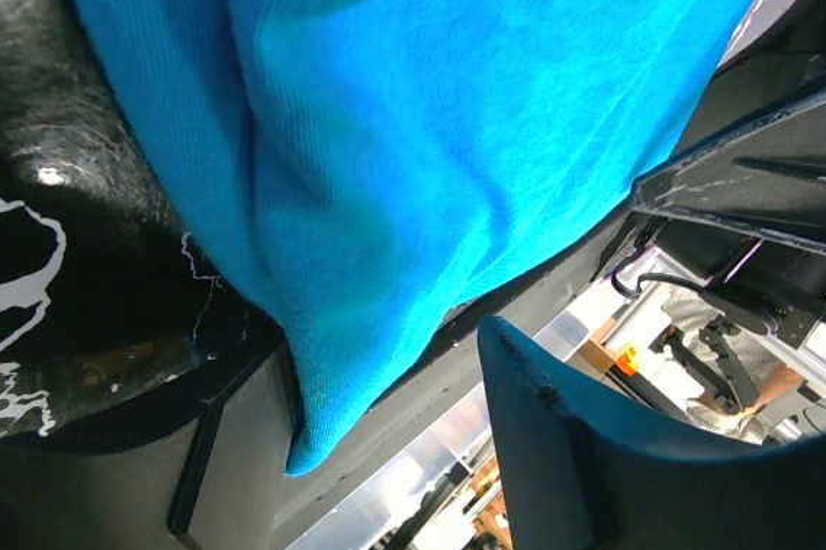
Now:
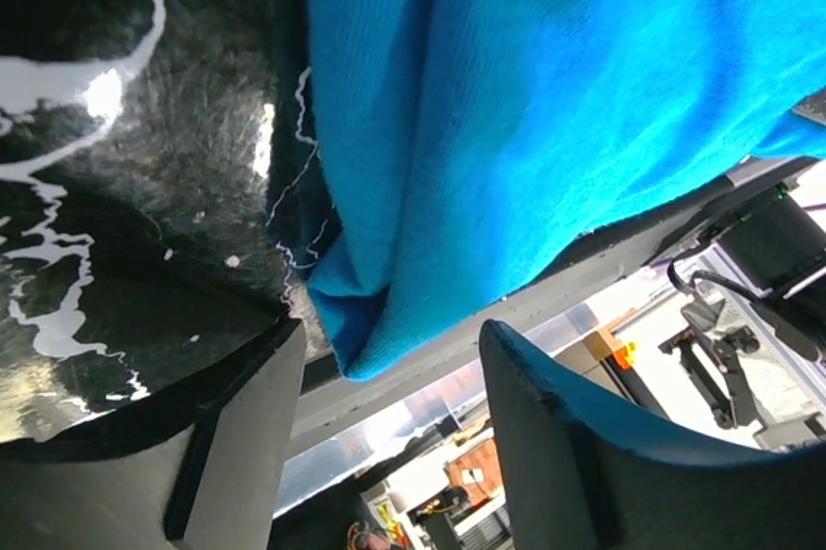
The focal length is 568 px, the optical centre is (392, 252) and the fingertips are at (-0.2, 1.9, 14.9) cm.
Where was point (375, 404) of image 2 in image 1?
[365, 467]
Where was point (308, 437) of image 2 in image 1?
[304, 515]
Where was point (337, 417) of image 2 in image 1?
[328, 489]
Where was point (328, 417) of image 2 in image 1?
[318, 491]
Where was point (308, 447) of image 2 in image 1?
[309, 526]
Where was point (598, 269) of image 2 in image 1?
[545, 295]
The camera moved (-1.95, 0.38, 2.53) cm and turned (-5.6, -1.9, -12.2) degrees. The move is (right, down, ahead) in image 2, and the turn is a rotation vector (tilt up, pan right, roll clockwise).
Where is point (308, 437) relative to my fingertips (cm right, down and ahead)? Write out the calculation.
In image 1: (304, 515)
Lens distortion: small
With the camera's turn undone = (304, 515) rotated by (5.6, 1.9, 12.2) degrees = (280, 428)
Shift in x = 280 - 308 = -28 px
Pixels from centre = 280 - 392 = -112 px
Depth = (focal length × move right - pixels from centre × move ahead) / shift = (568 × (-1.95) - (-112) × 2.53) / (-28) = (-1107.6 - (-283.36)) / (-28) = -824.24 / (-28) = 29.4 cm
Right of the camera = (x - centre x) × depth / focal length = (308 - 392) × 29.4 / 568 = -4.3 cm
Down from the camera = (y - centre y) × depth / focal length = (437 - 252) × 29.4 / 568 = 9.6 cm
From the fingertips = (right, down, depth) - fingertips = (-4.3, 9.6, 29.4) - (-0.2, 1.9, 14.9) = (-4.1, 7.7, 14.5) cm
Would closing now pinch that exact spot? no
